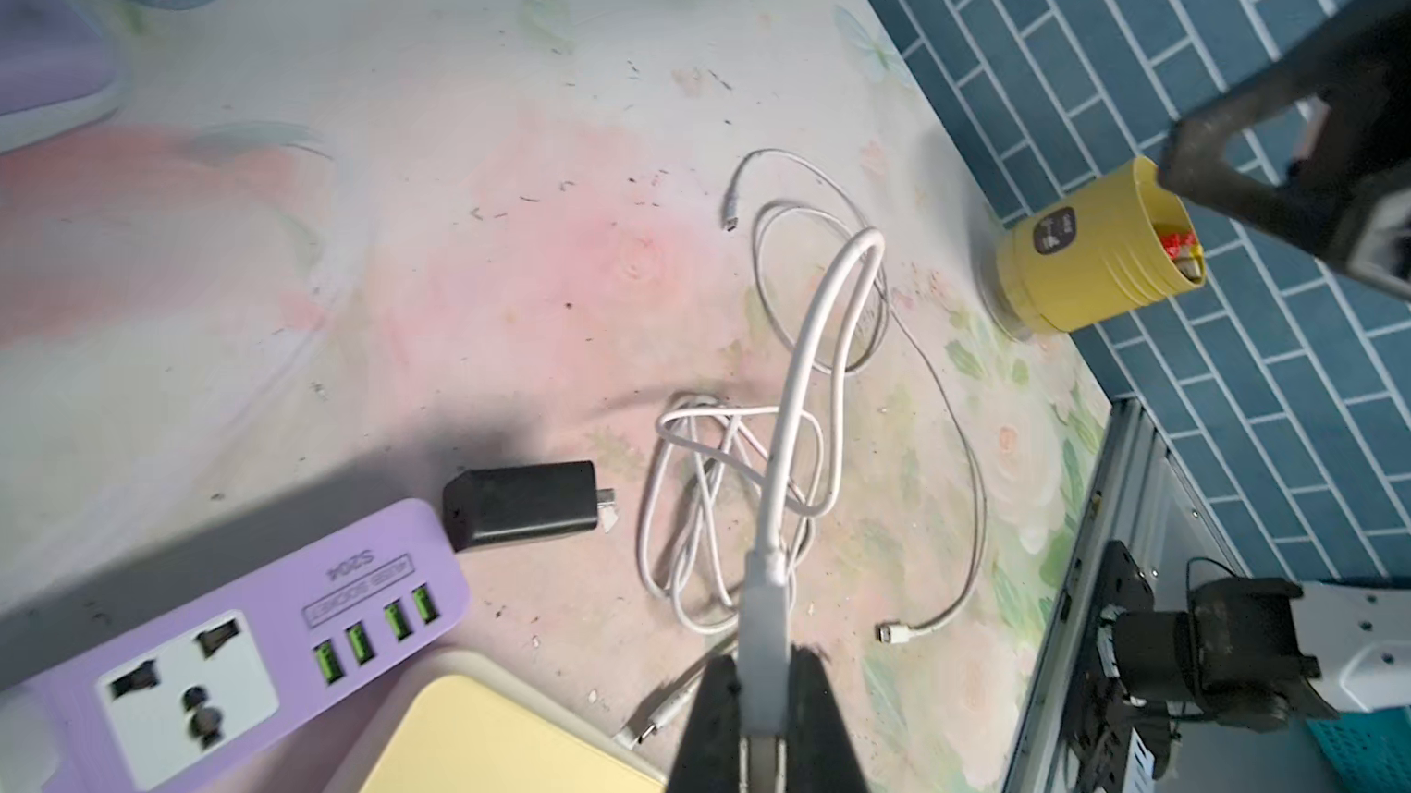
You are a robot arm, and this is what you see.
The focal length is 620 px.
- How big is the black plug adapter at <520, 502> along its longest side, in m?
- 0.060 metres
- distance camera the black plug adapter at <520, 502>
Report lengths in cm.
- 24.0 centimetres
